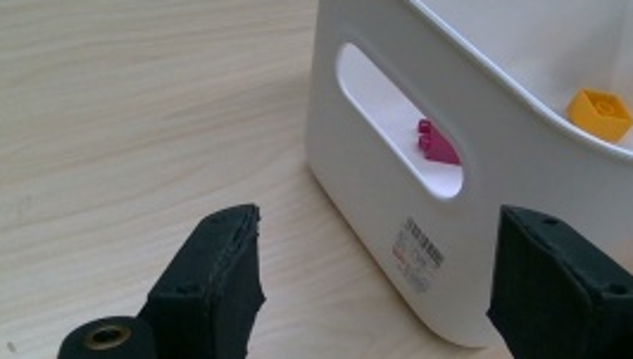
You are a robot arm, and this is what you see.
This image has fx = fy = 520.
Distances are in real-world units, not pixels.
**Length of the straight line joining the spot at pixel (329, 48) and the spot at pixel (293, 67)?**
about 15.2 cm

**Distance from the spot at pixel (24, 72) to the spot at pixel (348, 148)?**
about 23.4 cm

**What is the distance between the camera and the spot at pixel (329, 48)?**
about 23.9 cm

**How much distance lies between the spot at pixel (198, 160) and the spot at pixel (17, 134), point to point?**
about 10.6 cm

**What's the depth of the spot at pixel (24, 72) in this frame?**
about 34.9 cm

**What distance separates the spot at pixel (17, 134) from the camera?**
about 31.3 cm

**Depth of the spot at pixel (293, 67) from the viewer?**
about 38.8 cm

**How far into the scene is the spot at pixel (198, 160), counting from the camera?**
about 31.6 cm

